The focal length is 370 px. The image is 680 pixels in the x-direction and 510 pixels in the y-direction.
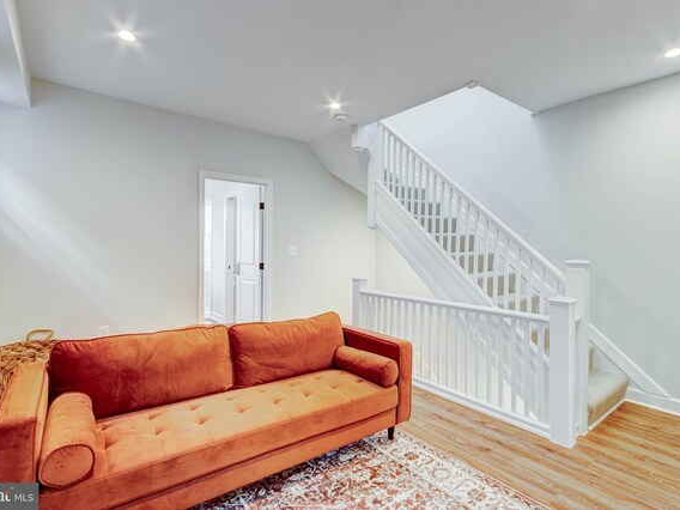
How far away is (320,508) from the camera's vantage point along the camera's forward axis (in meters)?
1.77

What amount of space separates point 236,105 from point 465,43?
2.12 meters

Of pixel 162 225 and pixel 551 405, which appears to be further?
pixel 162 225

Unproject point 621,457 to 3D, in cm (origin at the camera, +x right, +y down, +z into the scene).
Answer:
(169, 121, 222)

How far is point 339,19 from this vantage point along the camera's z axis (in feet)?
7.16

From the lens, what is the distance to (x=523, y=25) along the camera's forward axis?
7.31 ft

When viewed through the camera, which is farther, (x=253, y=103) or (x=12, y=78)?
(x=253, y=103)

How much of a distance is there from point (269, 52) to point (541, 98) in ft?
7.98

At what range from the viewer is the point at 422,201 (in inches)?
165

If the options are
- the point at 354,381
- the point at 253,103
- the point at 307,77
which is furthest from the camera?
the point at 253,103

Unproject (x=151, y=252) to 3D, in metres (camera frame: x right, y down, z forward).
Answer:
(-1.83, -0.03, 3.60)

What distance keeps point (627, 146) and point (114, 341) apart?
13.3 feet

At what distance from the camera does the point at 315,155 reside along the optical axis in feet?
15.8

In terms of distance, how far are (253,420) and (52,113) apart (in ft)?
10.1

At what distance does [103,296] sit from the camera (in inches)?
131

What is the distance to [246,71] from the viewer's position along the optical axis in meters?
2.83

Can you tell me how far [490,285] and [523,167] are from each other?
131cm

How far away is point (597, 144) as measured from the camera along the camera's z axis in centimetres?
332

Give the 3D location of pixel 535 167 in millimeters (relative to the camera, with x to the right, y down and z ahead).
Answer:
(1971, -887, 3738)

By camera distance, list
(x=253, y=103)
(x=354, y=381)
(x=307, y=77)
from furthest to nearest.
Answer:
(x=253, y=103) → (x=307, y=77) → (x=354, y=381)

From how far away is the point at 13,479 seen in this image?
50.0 inches

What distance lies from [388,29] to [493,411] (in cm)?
272

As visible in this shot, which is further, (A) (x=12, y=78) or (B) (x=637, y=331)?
(B) (x=637, y=331)
